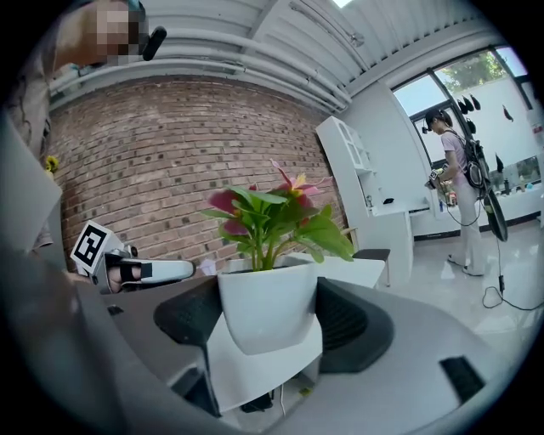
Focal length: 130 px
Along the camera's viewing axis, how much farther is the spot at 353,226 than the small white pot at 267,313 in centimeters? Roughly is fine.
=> 120 cm
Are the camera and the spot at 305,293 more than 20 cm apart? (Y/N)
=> N
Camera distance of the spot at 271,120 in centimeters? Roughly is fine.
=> 109 cm
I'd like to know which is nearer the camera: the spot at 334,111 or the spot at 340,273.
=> The spot at 340,273
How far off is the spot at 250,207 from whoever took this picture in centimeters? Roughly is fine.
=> 9 cm
